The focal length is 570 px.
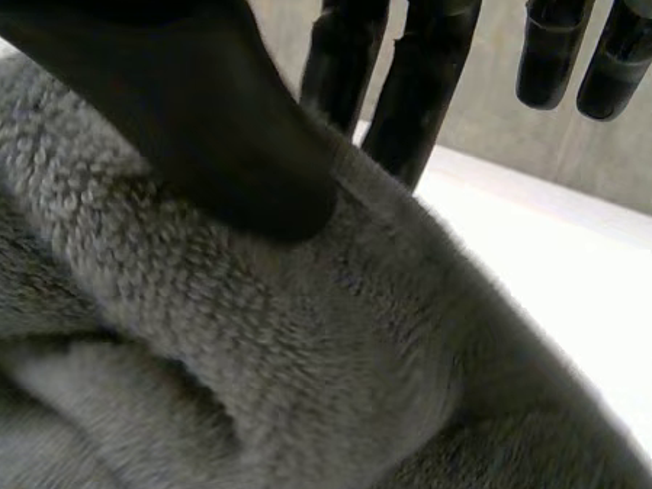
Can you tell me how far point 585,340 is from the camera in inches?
15.89

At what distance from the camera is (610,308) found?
44.2 centimetres

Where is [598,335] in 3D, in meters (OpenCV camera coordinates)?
(0.202, 0.068, 0.408)

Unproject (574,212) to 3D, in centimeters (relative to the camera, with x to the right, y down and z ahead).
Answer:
(26.7, -3.5, 59.8)

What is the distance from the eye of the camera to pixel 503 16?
0.68 meters

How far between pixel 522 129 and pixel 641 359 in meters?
0.37

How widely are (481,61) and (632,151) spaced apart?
21.3 centimetres

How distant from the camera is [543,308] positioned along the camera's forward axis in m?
0.43

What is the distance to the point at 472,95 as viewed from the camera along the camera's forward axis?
0.72 metres

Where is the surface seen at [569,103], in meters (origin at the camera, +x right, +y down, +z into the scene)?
(0.281, -0.163, 0.646)

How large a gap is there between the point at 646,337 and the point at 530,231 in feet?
0.55

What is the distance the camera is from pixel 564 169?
664 mm

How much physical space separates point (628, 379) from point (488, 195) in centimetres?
29.5

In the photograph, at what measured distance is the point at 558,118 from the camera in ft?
2.16

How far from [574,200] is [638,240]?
0.308 ft

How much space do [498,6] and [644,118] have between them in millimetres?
217

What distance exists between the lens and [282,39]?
2.994 ft

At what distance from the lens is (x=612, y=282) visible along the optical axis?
1.562 feet
